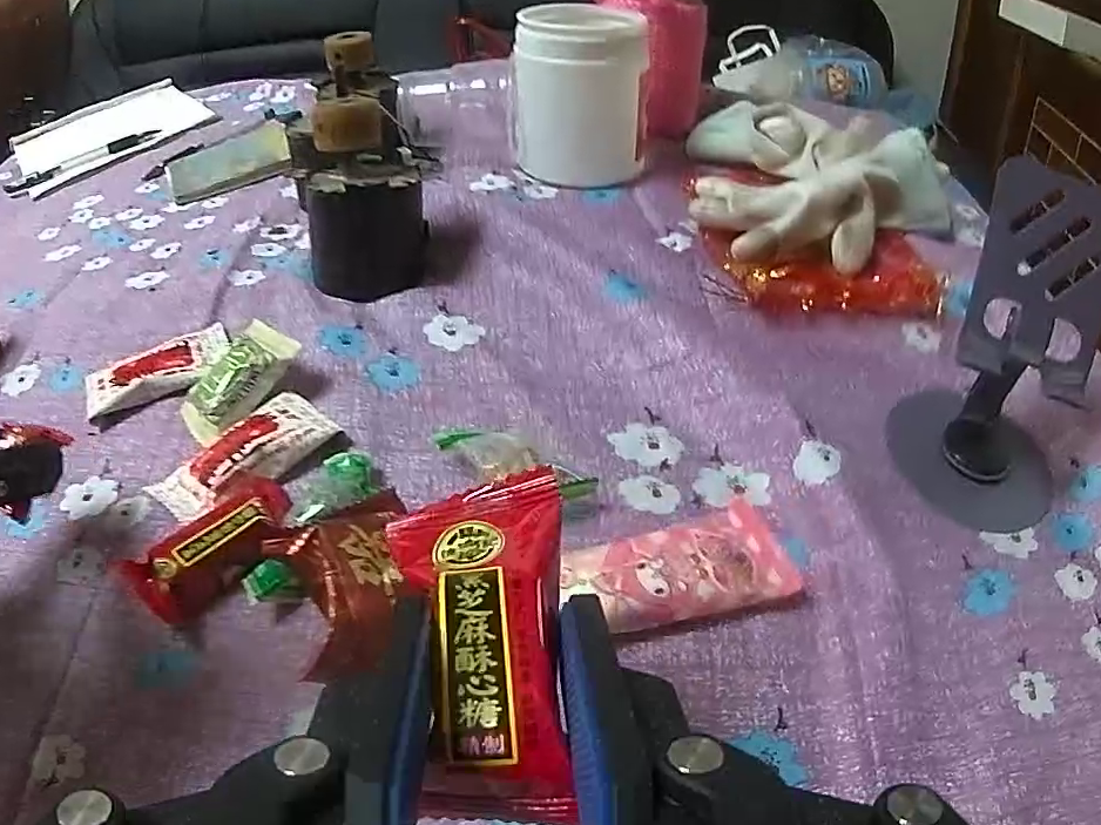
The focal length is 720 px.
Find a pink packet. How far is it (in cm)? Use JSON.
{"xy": [683, 567], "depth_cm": 20.7}
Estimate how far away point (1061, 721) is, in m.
0.17
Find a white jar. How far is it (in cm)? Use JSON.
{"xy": [578, 97], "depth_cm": 39.1}
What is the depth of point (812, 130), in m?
0.39
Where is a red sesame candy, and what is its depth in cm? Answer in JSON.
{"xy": [499, 646], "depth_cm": 10.6}
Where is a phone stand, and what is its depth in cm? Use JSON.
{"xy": [1013, 354], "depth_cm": 21.4}
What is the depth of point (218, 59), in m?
1.31
